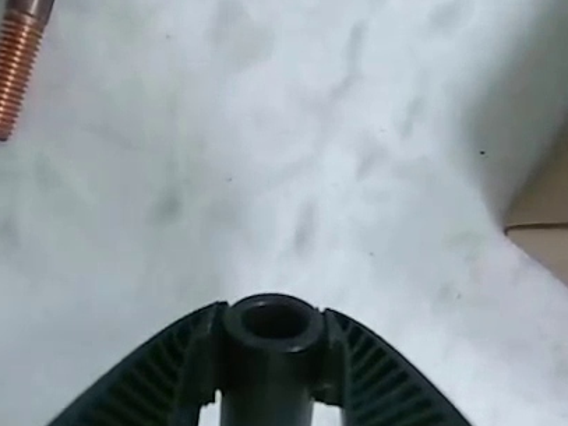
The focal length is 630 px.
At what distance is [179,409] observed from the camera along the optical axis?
0.100 m

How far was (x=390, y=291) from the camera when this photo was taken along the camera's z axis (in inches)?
6.65

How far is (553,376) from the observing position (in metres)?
0.176

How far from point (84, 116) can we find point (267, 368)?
0.082m

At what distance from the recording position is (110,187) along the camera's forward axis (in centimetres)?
15.8

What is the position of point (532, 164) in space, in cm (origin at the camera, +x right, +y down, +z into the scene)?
(7.0, -1.4, 17.7)

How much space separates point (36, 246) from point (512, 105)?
132 mm

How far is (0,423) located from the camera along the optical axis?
0.494ft

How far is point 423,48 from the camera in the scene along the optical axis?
0.173 m

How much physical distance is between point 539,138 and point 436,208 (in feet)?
0.120

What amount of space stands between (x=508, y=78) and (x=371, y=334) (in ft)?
0.314

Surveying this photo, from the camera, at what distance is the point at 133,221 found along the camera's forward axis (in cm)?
15.8

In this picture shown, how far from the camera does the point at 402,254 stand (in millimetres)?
170

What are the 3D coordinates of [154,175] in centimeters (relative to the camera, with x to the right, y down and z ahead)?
(-3.3, -1.0, 16.0)
